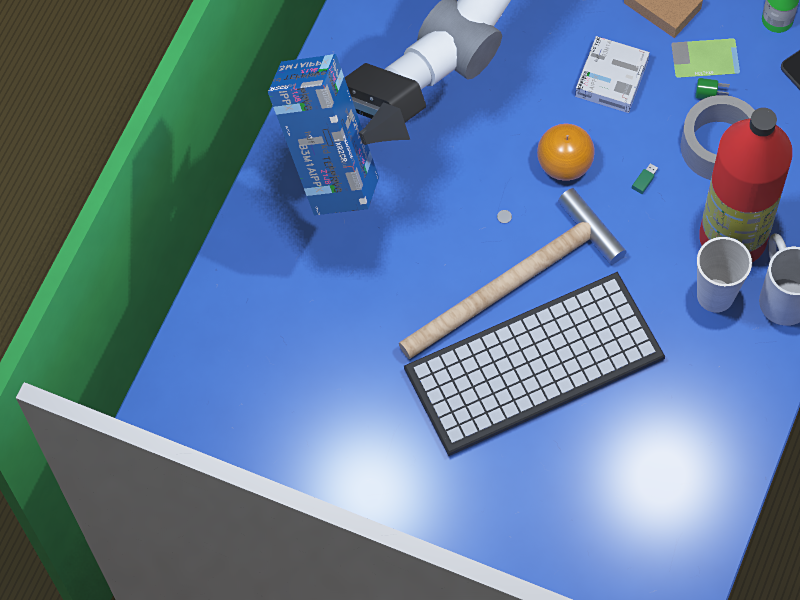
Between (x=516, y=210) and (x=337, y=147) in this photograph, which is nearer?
(x=337, y=147)

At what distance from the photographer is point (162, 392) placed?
9.094 feet

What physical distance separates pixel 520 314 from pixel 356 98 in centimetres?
34.8

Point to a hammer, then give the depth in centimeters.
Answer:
[522, 272], 280.1 centimeters

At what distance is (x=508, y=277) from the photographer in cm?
279.7

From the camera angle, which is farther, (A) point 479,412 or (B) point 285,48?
(B) point 285,48

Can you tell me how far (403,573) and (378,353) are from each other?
44.8cm

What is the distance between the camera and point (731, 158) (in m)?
2.610

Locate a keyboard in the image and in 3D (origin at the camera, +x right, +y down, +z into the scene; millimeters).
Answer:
(533, 363), at (167, 79, 2758)

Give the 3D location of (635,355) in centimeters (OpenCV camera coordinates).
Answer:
(29.4, 6.9, 275.9)

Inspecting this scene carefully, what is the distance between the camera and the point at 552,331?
9.103 ft

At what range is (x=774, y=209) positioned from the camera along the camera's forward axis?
2.709 m

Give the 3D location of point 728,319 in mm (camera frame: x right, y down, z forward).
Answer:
(416, 25, 2794)

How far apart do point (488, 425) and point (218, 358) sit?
354 mm

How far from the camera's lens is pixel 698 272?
2.722m

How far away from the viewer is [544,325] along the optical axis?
2.778m

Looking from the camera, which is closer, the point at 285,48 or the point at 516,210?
the point at 516,210

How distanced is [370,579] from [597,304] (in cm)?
52.2

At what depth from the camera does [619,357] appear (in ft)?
9.049
